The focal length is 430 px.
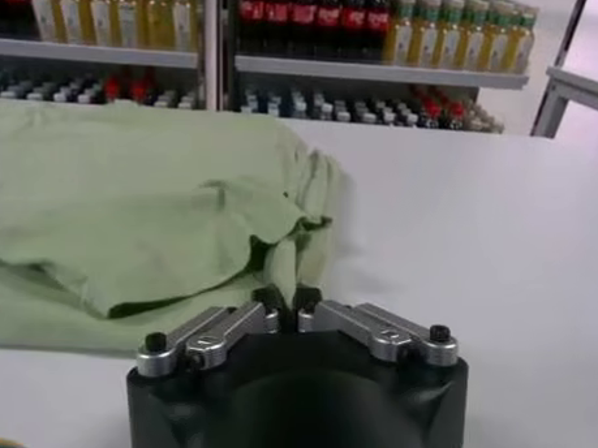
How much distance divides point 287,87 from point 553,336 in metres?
1.388

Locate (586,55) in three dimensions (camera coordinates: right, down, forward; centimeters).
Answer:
(128.9, -75.4, 192.5)

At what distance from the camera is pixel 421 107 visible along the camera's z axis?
4.827ft

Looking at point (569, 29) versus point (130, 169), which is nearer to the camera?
point (130, 169)

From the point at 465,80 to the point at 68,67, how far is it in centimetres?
128.2

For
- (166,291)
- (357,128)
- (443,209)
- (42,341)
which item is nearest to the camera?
(42,341)

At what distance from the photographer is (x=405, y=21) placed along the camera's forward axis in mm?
1229

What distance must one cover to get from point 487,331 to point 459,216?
0.129 meters

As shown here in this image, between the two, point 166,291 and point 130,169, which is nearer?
point 166,291

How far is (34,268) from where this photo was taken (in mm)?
245

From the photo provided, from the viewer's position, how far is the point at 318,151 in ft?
1.291

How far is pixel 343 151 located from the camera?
0.437 meters

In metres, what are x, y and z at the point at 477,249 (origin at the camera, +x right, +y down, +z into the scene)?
(0.125, 0.018, 0.301)

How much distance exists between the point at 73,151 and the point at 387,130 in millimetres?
327

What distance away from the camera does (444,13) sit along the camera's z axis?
1.230 meters

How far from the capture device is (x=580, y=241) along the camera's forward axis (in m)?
0.322

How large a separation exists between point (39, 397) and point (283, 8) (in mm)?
1222

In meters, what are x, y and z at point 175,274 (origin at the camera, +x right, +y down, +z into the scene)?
(-0.075, 0.030, 0.260)

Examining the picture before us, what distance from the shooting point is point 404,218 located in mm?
331

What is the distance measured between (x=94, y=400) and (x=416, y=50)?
4.297 ft

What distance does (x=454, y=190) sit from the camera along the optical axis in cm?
38.0

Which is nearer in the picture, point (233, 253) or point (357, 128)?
point (233, 253)

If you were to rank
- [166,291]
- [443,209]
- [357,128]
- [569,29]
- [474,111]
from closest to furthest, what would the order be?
1. [166,291]
2. [443,209]
3. [357,128]
4. [569,29]
5. [474,111]
